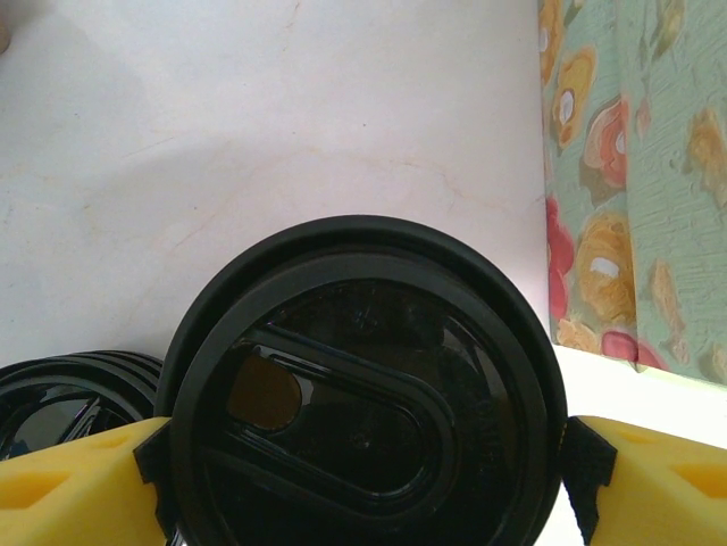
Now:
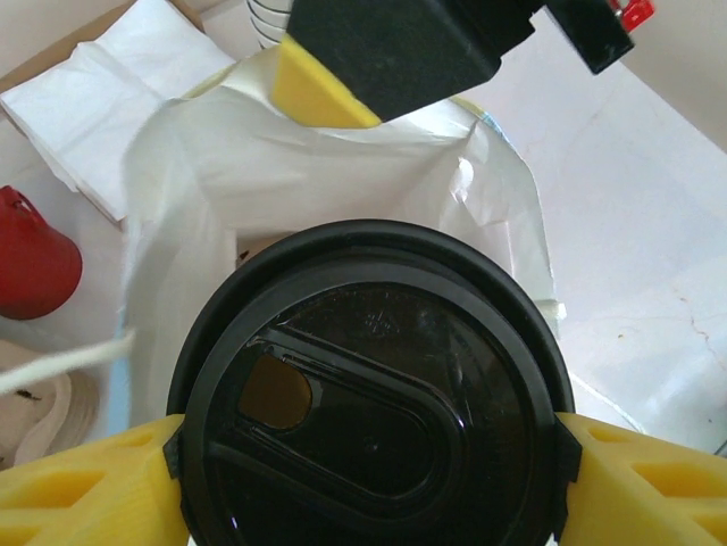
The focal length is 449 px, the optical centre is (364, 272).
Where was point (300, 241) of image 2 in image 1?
on the gripper
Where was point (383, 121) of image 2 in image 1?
out of view
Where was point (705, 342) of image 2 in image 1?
out of view
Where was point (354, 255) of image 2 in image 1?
moved
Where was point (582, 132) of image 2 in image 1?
out of view
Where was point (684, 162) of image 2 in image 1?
out of view
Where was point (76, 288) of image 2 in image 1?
out of view
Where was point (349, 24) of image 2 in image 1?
out of view
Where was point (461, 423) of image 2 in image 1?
moved
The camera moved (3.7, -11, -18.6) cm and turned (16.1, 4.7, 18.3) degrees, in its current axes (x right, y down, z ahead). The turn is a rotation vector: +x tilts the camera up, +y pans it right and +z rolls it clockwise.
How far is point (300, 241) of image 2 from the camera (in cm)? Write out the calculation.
In image 1: it moves with the camera, so can't triangulate
Estimated depth ≈ 9.4 cm
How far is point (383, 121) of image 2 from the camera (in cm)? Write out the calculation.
In image 1: out of view, so can't triangulate
Estimated depth ≈ 12.8 cm
